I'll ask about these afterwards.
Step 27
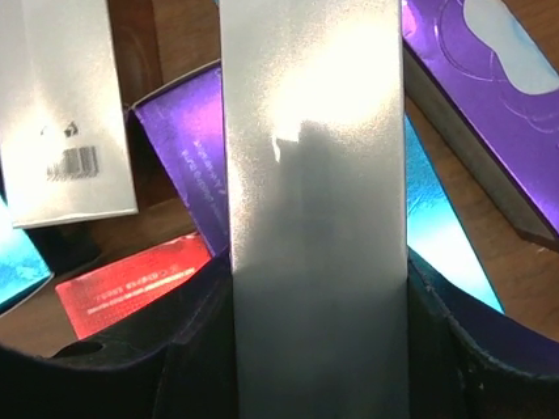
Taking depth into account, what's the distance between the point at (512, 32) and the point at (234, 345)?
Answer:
Around 5.4 inches.
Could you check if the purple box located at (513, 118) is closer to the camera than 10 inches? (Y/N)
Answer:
Y
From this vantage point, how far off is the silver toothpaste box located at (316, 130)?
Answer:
Around 4.5 inches.
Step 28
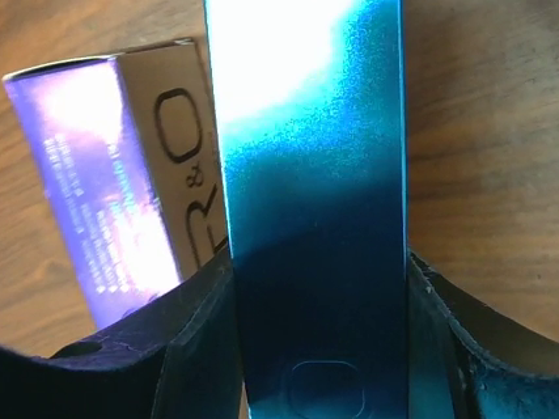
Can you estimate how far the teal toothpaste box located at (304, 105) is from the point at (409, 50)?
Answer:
approx 2.9 inches
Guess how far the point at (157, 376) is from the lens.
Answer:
About 2.9 inches from the camera.
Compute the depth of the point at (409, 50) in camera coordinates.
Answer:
6.4 inches, roughly.
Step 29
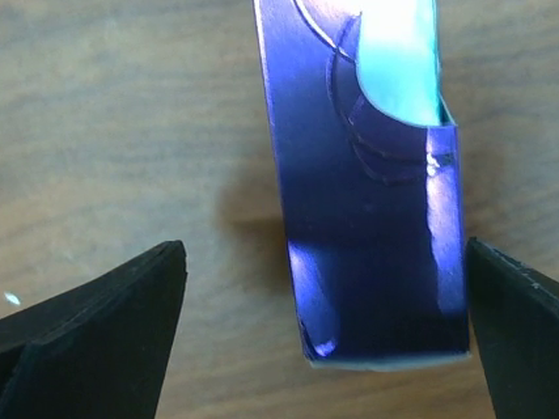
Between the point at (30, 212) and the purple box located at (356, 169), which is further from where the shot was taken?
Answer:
I think the point at (30, 212).
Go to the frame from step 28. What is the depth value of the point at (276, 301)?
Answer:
About 4.7 inches from the camera.
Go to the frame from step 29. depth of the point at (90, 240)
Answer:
I'd say 7.2 inches.
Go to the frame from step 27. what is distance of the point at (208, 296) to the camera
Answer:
It's about 4.1 inches away.
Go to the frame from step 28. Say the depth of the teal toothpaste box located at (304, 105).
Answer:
4.2 inches from the camera.
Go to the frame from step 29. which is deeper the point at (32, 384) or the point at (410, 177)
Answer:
The point at (410, 177) is the farther one.
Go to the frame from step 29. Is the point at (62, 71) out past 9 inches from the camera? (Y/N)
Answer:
N
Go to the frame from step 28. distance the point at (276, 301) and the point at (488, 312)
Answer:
That's roughly 1.9 inches.
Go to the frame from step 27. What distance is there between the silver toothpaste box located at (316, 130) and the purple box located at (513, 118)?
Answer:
It comes to 3.7 inches.
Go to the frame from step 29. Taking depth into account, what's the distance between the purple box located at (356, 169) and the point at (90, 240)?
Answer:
It comes to 4.2 inches.
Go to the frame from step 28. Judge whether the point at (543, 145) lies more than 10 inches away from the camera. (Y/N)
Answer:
N
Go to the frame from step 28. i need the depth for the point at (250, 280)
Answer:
Depth: 4.7 inches.
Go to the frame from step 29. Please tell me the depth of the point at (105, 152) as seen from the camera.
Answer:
It's about 6.8 inches away.
